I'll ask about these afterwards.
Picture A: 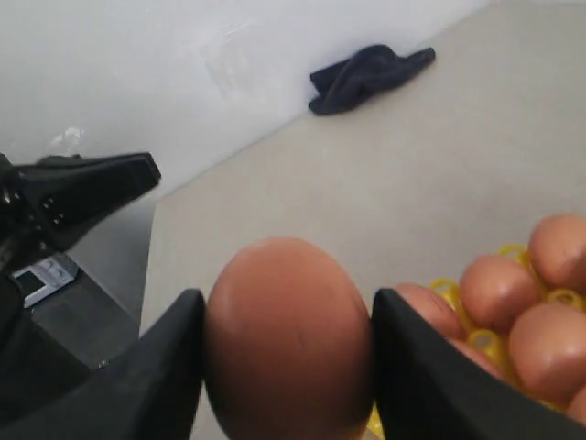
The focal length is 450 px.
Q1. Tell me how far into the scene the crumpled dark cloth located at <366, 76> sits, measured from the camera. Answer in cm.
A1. 66.9 centimeters

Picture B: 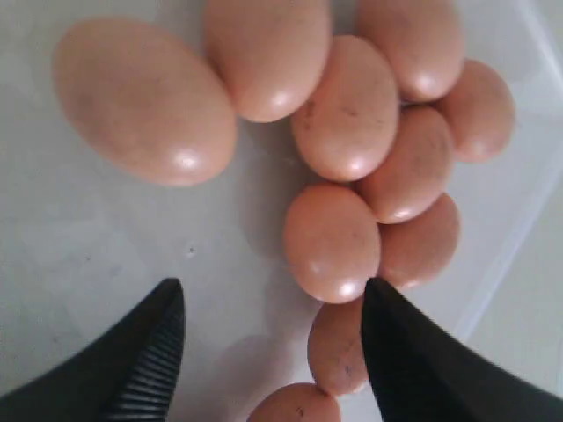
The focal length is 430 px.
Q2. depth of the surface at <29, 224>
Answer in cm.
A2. 15.0 centimeters

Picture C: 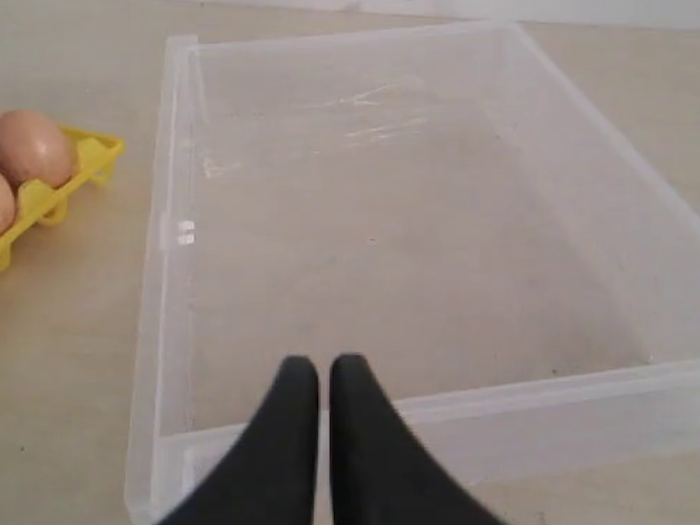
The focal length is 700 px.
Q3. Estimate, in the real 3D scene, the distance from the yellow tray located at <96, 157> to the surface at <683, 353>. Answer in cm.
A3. 34.3 centimeters

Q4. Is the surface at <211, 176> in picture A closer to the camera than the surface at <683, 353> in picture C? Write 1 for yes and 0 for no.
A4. 0

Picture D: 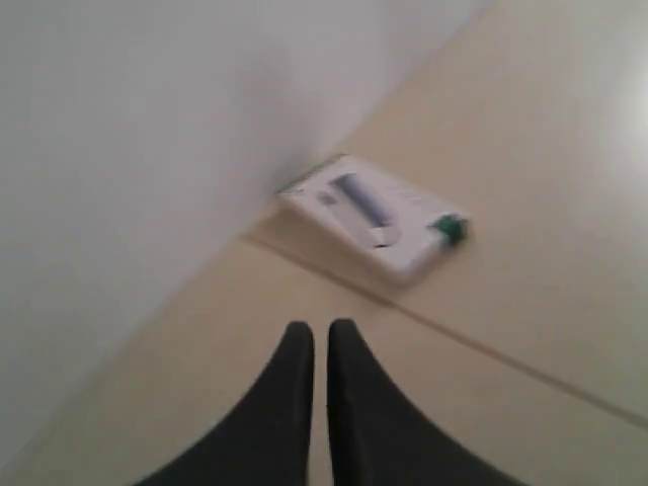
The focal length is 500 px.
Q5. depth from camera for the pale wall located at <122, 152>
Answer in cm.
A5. 44.5 centimeters

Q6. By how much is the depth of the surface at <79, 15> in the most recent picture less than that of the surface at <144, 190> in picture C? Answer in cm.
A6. 7.5 centimeters

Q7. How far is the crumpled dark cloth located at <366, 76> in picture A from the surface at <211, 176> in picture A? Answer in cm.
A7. 29.9 centimeters

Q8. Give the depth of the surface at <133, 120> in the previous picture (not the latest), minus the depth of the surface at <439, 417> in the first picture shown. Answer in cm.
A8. 44.9 centimeters

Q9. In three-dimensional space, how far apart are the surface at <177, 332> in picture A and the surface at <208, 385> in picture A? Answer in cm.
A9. 1.8 centimeters

